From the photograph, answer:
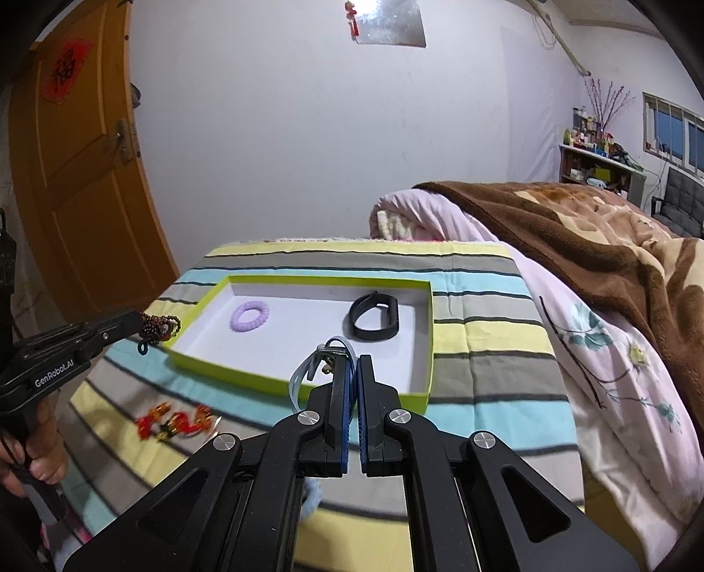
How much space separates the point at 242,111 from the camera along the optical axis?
972 mm

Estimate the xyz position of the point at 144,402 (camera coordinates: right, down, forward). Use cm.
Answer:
(-22.9, 12.0, 22.1)

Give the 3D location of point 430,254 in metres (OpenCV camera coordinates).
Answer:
(0.125, -0.064, 0.407)

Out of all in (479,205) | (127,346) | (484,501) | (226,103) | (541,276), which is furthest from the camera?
(226,103)

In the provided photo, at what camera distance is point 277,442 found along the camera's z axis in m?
0.07

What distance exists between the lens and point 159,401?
0.22 metres

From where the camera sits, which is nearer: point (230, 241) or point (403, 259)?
point (403, 259)

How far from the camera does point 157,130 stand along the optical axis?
2.878ft

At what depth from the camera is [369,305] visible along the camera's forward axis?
0.31 meters

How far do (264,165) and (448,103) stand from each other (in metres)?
1.05

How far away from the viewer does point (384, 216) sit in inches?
28.84

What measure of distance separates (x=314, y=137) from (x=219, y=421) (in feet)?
4.18

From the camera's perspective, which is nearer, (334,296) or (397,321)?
(397,321)

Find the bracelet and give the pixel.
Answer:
(161, 330)

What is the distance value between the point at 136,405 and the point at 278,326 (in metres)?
0.20

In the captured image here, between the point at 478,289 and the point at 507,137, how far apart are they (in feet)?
5.52

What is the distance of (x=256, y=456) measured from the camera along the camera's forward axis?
0.214 ft

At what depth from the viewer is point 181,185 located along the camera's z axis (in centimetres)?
107.6
